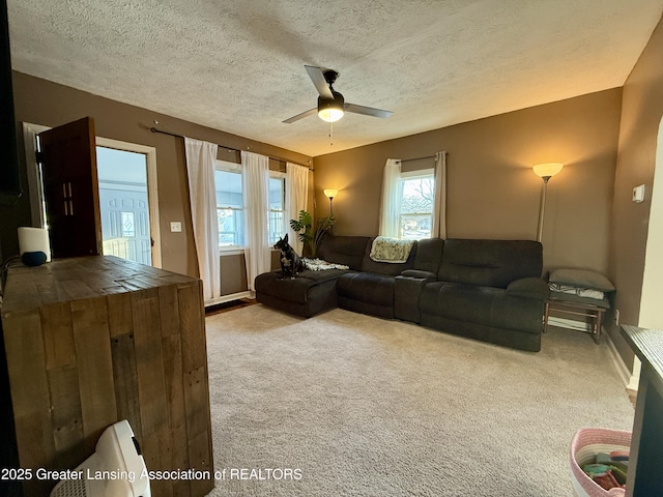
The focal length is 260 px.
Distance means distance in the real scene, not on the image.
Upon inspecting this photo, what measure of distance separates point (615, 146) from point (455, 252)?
1872mm

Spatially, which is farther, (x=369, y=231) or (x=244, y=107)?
(x=369, y=231)

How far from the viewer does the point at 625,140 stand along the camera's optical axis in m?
2.46

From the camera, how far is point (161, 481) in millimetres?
1021

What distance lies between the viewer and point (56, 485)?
30.0 inches

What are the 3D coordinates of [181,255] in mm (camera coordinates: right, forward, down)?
(-2071, 3596, 93)

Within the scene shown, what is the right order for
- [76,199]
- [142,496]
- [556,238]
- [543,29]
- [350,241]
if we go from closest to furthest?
[142,496] → [543,29] → [76,199] → [556,238] → [350,241]

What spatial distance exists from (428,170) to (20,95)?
15.3ft

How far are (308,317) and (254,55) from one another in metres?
2.76

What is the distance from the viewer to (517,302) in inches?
97.7

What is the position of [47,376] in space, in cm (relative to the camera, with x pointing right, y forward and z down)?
(-82, 75, 37)

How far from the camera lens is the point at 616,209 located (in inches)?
102

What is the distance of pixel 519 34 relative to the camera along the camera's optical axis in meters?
1.88

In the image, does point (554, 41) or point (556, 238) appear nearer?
point (554, 41)

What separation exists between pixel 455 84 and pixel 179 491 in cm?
359

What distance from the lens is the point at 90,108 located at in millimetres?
2773

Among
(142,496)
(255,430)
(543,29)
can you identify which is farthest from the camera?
(543,29)

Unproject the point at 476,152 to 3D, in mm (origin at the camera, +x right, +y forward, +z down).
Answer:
(1971, 3545, -1307)

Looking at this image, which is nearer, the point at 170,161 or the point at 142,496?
the point at 142,496

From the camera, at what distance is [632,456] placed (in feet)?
2.35

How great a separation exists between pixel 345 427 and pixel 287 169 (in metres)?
4.24

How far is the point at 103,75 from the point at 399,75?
2761 mm

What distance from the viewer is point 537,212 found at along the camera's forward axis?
3.15 metres
